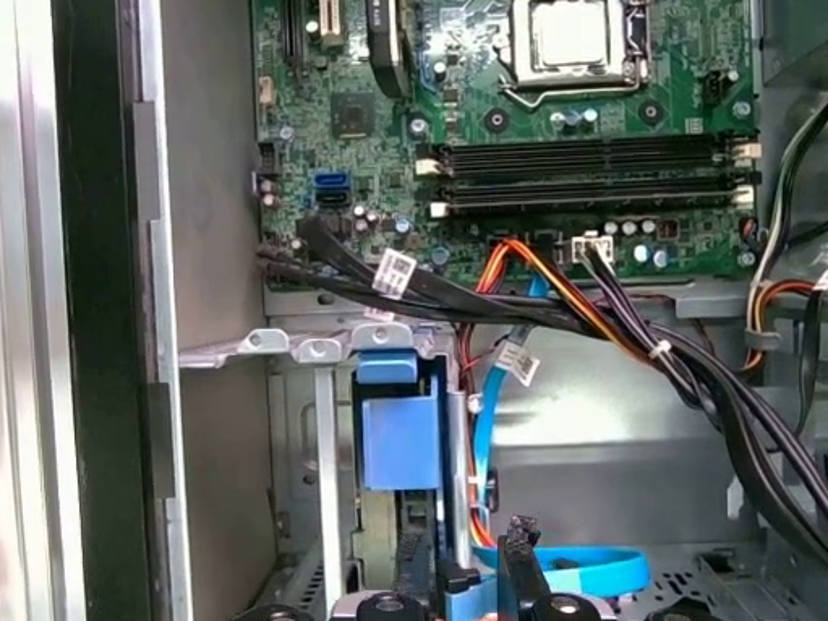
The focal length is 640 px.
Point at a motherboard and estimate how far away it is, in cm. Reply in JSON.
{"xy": [478, 78], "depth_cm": 31.5}
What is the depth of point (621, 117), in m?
0.31
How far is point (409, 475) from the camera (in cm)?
18.2
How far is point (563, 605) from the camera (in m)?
0.11
